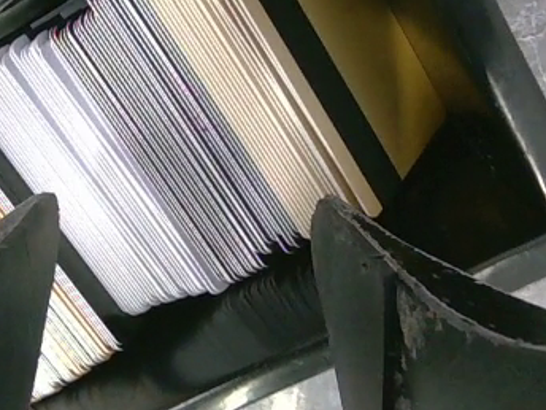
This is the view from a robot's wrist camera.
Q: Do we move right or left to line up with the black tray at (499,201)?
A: right
